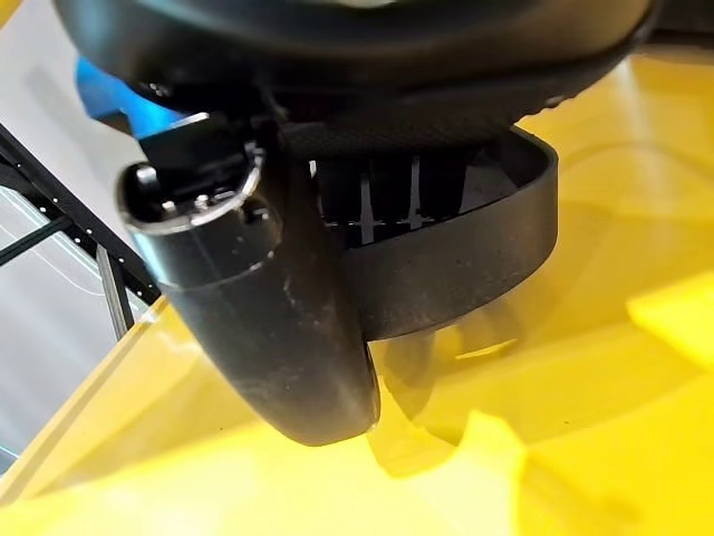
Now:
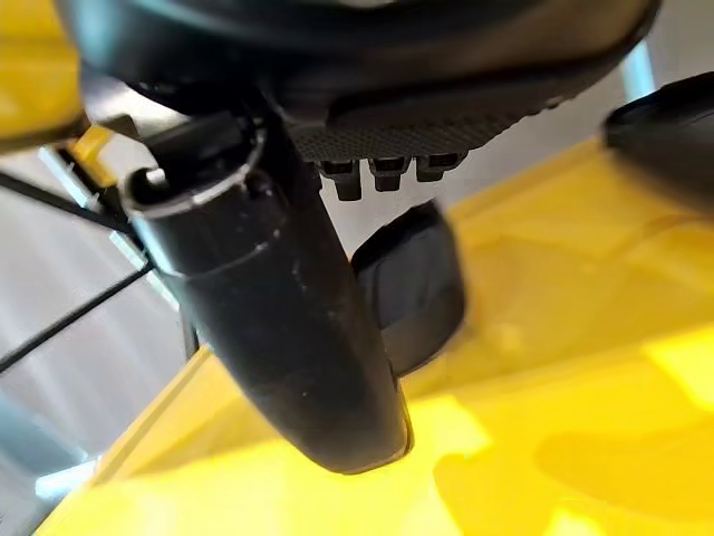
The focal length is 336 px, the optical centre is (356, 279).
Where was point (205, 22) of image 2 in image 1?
on the gripper
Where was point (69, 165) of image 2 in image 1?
out of view
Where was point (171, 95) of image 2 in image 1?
on the gripper
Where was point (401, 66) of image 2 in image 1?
on the gripper
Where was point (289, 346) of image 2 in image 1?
on the gripper
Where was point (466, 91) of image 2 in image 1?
on the gripper
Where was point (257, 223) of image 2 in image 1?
on the gripper
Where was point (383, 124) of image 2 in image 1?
on the gripper
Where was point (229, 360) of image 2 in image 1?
on the gripper
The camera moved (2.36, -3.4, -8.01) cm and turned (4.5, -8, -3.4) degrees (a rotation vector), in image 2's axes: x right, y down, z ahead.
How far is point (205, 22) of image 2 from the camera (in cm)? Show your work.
Same point in image 1: it moves with the camera, so can't triangulate
Estimated depth ≈ 4.2 cm
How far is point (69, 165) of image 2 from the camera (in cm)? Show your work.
Same point in image 1: out of view, so can't triangulate
Estimated depth ≈ 58.2 cm
